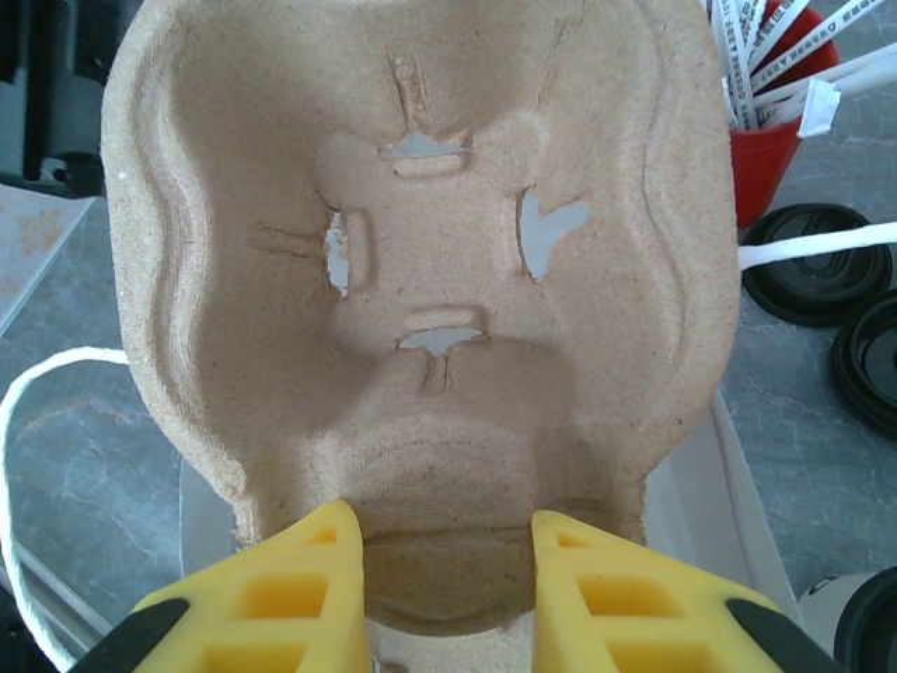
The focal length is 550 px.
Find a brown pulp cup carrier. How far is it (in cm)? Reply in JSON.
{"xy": [422, 253], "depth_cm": 12.2}
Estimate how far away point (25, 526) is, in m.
0.450
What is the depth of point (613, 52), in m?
0.091
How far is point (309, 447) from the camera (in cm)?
9.5
